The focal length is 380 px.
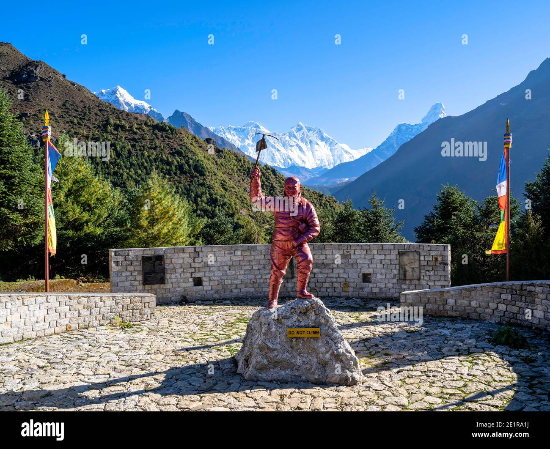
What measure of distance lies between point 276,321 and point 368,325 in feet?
12.4

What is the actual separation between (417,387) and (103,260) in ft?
75.7

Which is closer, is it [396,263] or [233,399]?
[233,399]

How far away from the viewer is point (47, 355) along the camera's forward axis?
6820 mm

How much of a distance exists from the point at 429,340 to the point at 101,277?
66.2 ft

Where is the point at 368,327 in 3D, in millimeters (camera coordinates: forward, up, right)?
(8586, -2322, 2094)

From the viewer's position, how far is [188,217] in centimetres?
2917

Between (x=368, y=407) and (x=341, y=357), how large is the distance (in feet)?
3.03

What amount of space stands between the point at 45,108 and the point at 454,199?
50372 mm

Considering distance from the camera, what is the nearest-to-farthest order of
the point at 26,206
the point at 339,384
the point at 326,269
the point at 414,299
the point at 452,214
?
the point at 339,384
the point at 414,299
the point at 326,269
the point at 26,206
the point at 452,214

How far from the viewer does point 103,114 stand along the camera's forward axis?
180ft

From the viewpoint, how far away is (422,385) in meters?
5.49

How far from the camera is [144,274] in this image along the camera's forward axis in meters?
11.1

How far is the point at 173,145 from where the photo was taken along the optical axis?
5250cm

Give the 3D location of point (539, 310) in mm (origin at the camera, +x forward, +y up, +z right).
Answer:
(8109, -1817, 5611)

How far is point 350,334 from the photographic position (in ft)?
26.5

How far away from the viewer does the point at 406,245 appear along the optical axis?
11.3 meters

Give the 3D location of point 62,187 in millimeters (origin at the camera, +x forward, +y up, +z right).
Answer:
(22766, 2178, -12655)

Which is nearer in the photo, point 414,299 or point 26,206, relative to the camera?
point 414,299

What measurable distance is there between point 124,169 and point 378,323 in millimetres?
41810

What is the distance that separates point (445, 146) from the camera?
46.2ft
